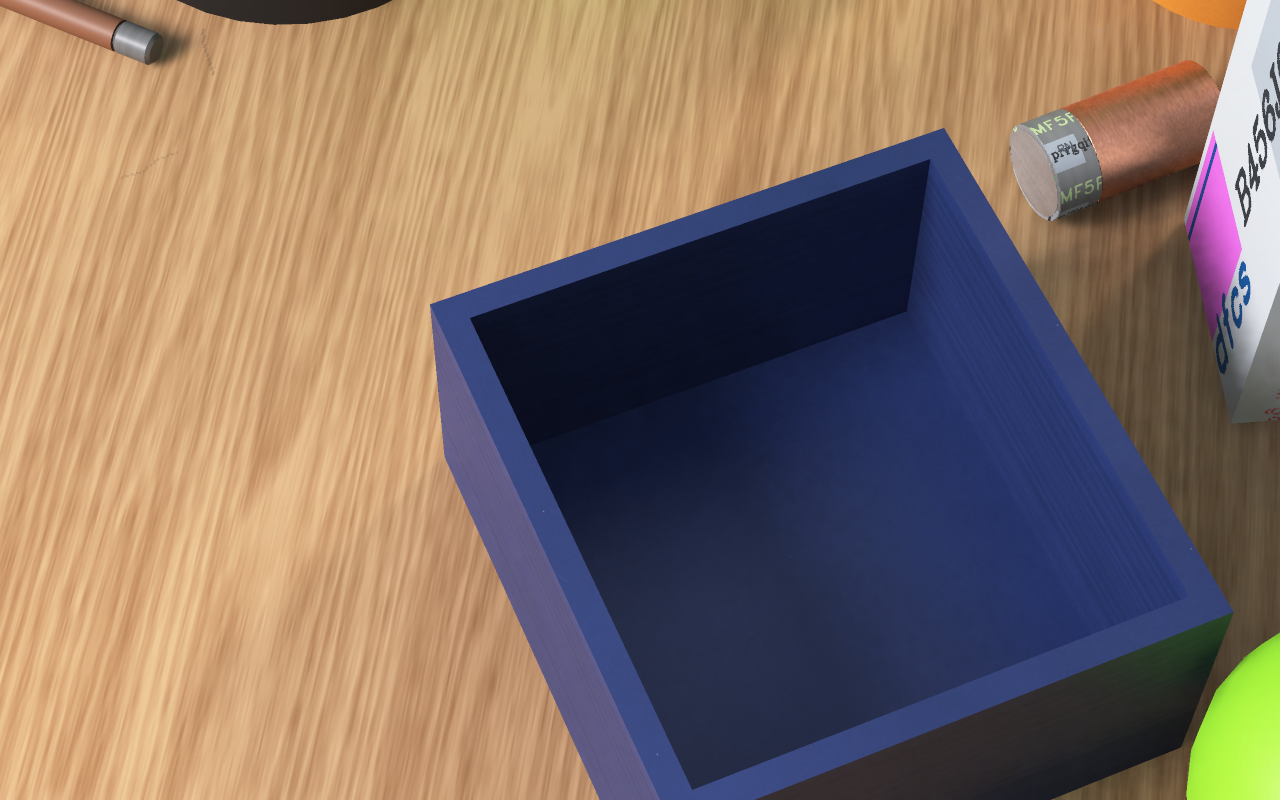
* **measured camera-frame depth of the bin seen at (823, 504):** 697 millimetres.
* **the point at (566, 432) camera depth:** 707 millimetres.
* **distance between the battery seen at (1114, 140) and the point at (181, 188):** 238 millimetres.
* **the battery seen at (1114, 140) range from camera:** 729 millimetres.
